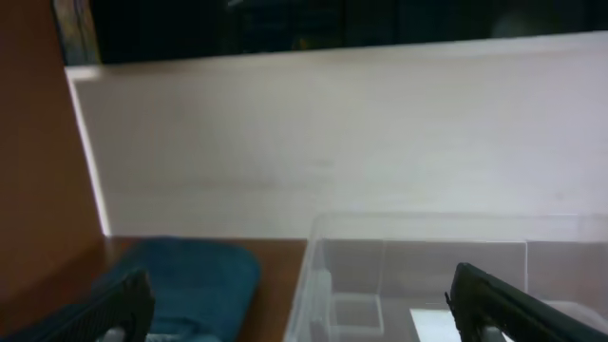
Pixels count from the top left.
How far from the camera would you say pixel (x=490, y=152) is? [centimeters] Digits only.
56.5
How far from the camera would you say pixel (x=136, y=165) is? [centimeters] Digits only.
68.0
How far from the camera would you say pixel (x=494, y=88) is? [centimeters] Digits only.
53.5
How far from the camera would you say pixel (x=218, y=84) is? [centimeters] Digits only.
60.4
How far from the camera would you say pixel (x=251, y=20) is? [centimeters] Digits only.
59.7
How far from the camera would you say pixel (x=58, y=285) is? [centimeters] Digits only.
54.1
